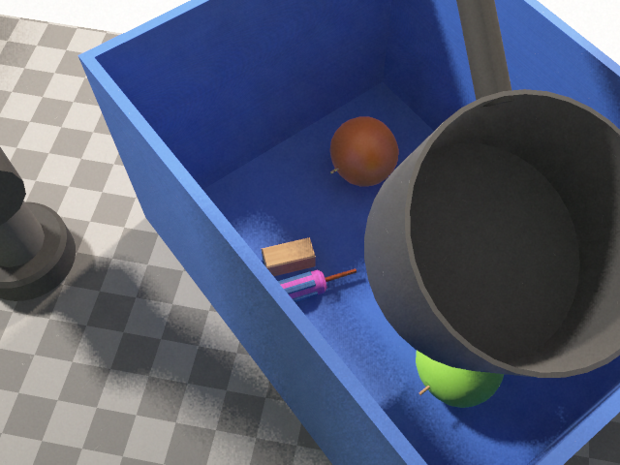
The range from the camera to the block at (289, 257) is sixty-four centimetres.
Of the screwdriver at (309, 284) and the pot at (518, 230), the shallower in depth is the pot.
The real-world distance between the block at (289, 257) and the pot at (518, 230) is approximately twenty-two centimetres.
The distance from the camera to point (199, 256) is fifty-five centimetres.
Along the camera's viewing axis, point (343, 177) is sixty-eight centimetres out.
For point (361, 53) versus point (247, 340), closer to the camera is point (247, 340).
